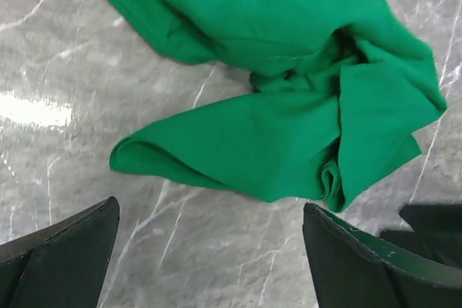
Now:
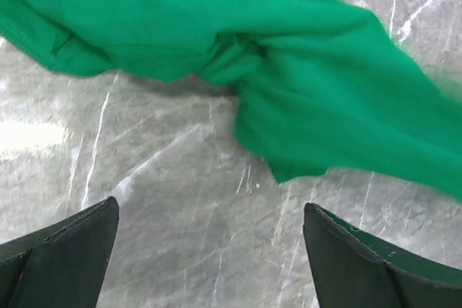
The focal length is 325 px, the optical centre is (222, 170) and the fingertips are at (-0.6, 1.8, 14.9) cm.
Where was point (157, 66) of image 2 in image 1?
[266, 61]
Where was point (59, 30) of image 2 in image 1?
[175, 16]
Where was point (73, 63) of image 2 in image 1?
[181, 49]
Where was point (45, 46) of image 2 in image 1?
[160, 30]
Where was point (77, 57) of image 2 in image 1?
[185, 44]
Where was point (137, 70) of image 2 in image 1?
[244, 63]
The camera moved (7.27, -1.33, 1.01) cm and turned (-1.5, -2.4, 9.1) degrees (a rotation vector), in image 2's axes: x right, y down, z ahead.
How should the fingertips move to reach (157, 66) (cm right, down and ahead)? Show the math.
Same point in image 1: (266, 61)
Lens distortion: small
With the camera's turn undone = (266, 61) rotated by (1.5, 2.4, -9.1) degrees = (262, 44)
Shift in x = 262 - 157 = 105 px
Pixels from centre = 262 - 222 = 40 px
Depth = (focal length · move right - pixels from centre · move ahead) / shift = (325 · 7.27 - 40 · 1.01) / 105 = (2362.75 - 40.4) / 105 = 2322.35 / 105 = 22.1 cm
Right of the camera = (x - centre x) · depth / focal length = (157 - 222) · 22.1 / 325 = -4.4 cm
Down from the camera = (y - centre y) · depth / focal length = (66 - 170) · 22.1 / 325 = -7.1 cm
Offset = (right, down, depth) - fingertips = (-4.4, -7.1, 22.1) - (-0.6, 1.8, 14.9) = (-3.8, -8.9, 7.2) cm
Between the fingers? no
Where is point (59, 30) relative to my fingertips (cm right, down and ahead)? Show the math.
Same point in image 1: (175, 16)
Lens distortion: small
With the camera's turn undone = (175, 16) rotated by (1.5, 2.4, -9.1) degrees = (164, 15)
Shift in x = 164 - 59 = 105 px
Pixels from centre = 164 - 222 = -58 px
Depth = (focal length · move right - pixels from centre · move ahead) / shift = (325 · 7.27 - (-58) · 1.01) / 105 = (2362.75 - (-58.58)) / 105 = 2421.33 / 105 = 23.1 cm
Right of the camera ≈ -11.8 cm
Down from the camera ≈ -10.0 cm
Offset = (right, down, depth) - fingertips = (-11.8, -10.0, 23.1) - (-0.6, 1.8, 14.9) = (-11.2, -11.8, 8.2) cm
Between the fingers? no
